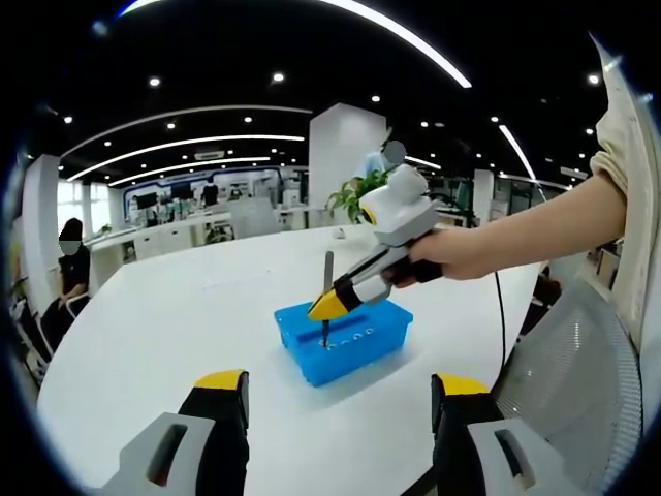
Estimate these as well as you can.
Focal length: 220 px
**Question:** More than 50 cm between the camera and the container at pixel x=341, y=346?
A: No B: Yes
**Answer:** A

**Question:** Quick one: depth of the spot at x=374, y=416?
A: 12 cm B: 20 cm
**Answer:** B

**Question:** Estimate the true distance between the spot at x=221, y=182 and the container at pixel x=341, y=346.
A: 546 cm B: 284 cm
**Answer:** A

**Question:** How far is the spot at x=405, y=280 away from the spot at x=238, y=140?
A: 1046 cm B: 556 cm
**Answer:** B

**Question:** What's the depth to the spot at x=238, y=140?
A: 699 cm B: 409 cm C: 239 cm D: 1195 cm
**Answer:** B

**Question:** From the camera's point of view, how much farther is the spot at x=221, y=182 than the spot at x=238, y=271?
A: 827 cm B: 372 cm C: 1234 cm D: 554 cm
**Answer:** B

